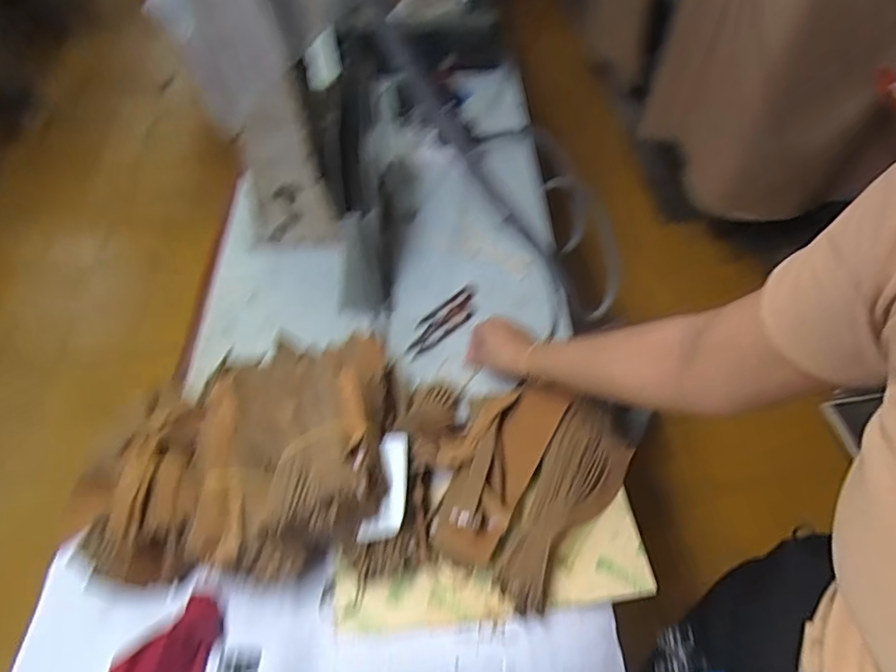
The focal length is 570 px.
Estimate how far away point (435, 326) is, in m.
0.780
